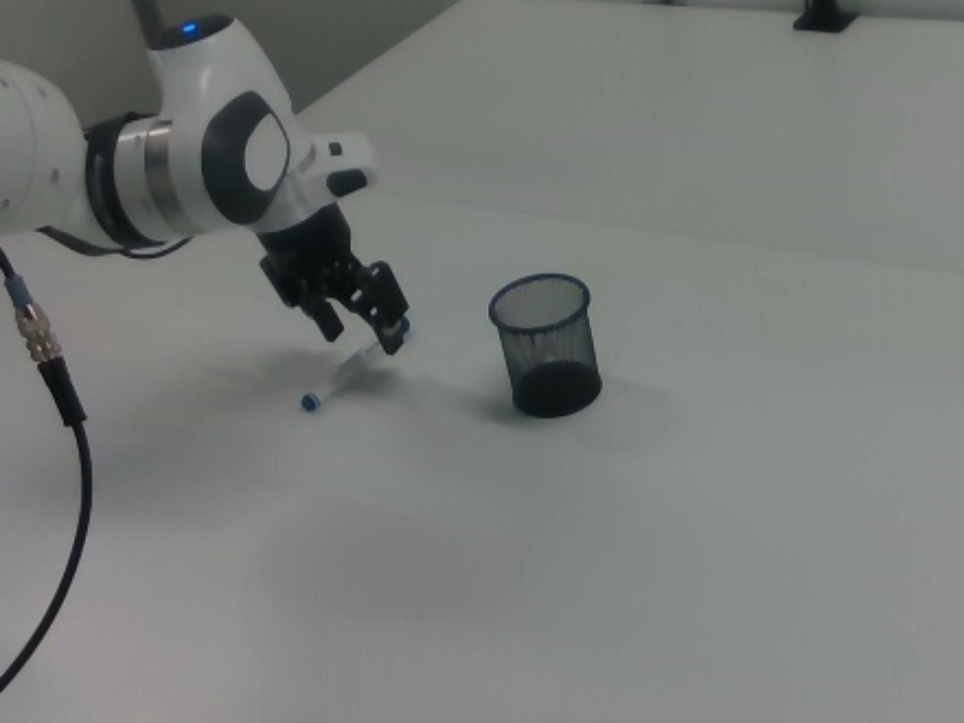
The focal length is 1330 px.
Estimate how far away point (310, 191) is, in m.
1.123
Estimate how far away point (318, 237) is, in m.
1.157
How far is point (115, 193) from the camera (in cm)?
100.3
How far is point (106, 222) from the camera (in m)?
1.016
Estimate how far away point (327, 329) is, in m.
1.285
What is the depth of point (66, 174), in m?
0.803
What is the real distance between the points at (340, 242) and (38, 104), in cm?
41.1
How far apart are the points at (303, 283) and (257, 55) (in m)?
0.233
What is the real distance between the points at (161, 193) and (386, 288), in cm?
24.7
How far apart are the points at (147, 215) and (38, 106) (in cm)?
23.3
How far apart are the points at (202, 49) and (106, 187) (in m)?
0.129
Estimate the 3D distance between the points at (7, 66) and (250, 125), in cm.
24.3
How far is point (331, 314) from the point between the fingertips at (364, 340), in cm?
4.3
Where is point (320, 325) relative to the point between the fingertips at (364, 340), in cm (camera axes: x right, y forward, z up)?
-4.2, 0.0, 1.5
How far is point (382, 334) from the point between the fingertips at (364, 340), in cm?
5.2
